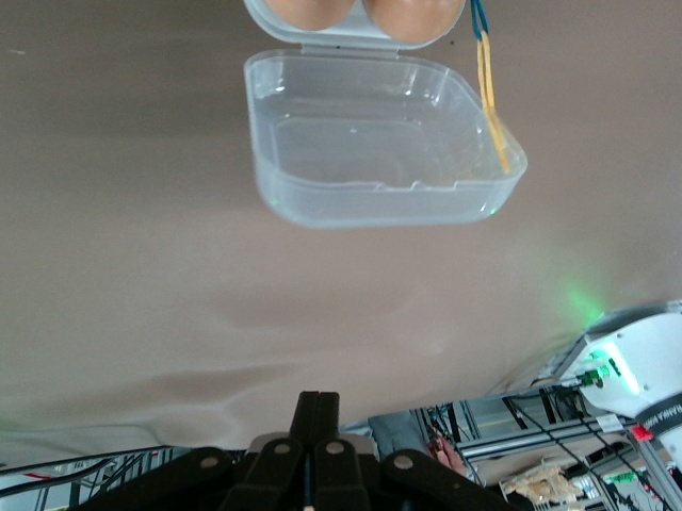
Input: Is the point at (531, 218) farther from the camera than the point at (25, 448), or is it the other way around?
Output: The point at (25, 448).
Input: Is the point at (260, 133) farther from the camera than the point at (402, 392), or is it the other way around?
Output: The point at (402, 392).
Input: Is the point at (167, 323) farther from the camera than the point at (124, 219), or is it the other way around?
Output: The point at (167, 323).
Input: Please verify whether the lens is less than 300 millimetres from the point at (650, 398). Yes or no?
Output: No.
Input: Can you estimate how far the point at (25, 448) is from the point at (531, 218)?
Output: 665 millimetres.
